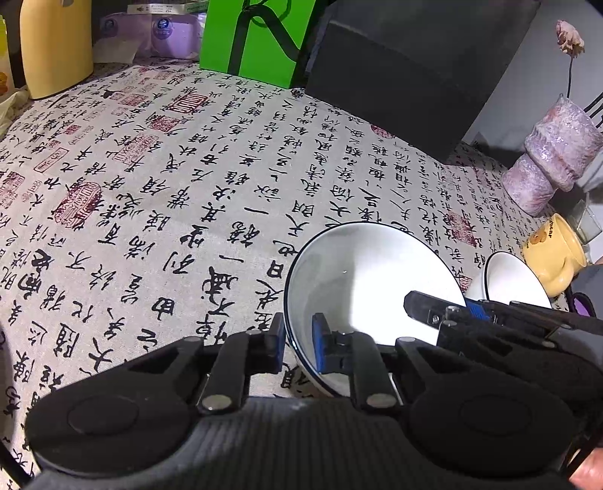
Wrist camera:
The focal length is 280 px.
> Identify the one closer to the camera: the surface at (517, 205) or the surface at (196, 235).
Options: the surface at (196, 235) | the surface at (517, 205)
the surface at (196, 235)
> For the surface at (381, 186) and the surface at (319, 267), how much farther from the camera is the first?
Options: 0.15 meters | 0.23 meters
0.15 meters
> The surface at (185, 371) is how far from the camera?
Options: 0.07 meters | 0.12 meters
0.07 meters
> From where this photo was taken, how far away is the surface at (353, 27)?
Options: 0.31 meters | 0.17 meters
0.31 meters
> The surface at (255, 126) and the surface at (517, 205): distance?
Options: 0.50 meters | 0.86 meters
0.50 meters
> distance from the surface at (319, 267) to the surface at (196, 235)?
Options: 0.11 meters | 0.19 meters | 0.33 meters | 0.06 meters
0.11 meters
